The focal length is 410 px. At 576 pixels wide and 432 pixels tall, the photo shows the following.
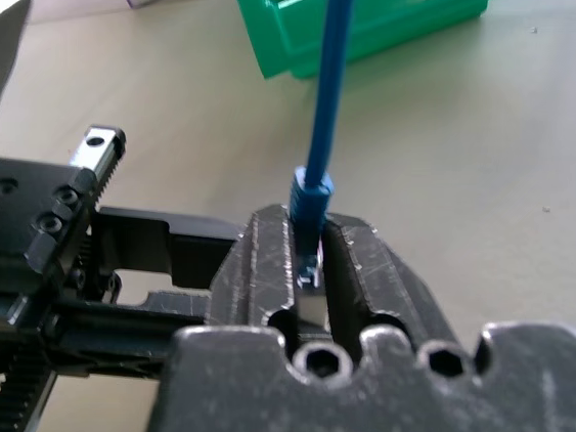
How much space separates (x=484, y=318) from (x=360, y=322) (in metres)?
0.070

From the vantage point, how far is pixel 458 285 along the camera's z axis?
0.127 m

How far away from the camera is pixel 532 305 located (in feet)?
0.386

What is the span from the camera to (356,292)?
0.070m

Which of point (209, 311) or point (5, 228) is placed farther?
point (5, 228)

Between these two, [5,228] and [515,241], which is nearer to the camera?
[5,228]

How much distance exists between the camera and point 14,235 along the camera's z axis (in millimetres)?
91

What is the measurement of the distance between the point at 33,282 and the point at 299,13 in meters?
0.128

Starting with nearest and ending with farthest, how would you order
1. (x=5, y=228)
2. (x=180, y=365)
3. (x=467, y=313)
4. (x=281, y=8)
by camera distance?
1. (x=180, y=365)
2. (x=5, y=228)
3. (x=467, y=313)
4. (x=281, y=8)

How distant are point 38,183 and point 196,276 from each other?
0.053m

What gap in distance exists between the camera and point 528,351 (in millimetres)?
57

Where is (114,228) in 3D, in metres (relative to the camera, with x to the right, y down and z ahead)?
(-0.054, 0.004, 0.125)

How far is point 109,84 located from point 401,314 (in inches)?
10.70

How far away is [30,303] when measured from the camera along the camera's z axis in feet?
0.297

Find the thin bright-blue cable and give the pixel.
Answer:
[324,92]

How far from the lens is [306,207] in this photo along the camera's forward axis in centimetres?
8.5

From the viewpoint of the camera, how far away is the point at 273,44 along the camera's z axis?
16.0 centimetres

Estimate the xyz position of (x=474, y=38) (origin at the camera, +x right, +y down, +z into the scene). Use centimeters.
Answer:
(8.7, -8.3, 19.2)
